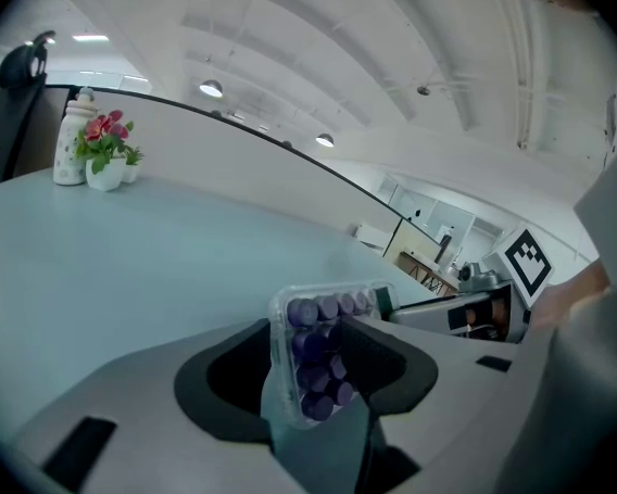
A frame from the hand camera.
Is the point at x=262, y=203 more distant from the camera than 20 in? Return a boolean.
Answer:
true
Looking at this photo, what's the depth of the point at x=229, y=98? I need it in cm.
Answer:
about 383.5 cm
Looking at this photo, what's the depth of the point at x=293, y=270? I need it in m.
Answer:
about 0.279 m
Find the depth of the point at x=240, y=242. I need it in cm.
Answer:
about 28.4 cm
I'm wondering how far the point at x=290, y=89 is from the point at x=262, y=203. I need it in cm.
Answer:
about 547.0 cm
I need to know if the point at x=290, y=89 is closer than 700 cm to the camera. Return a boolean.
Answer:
true
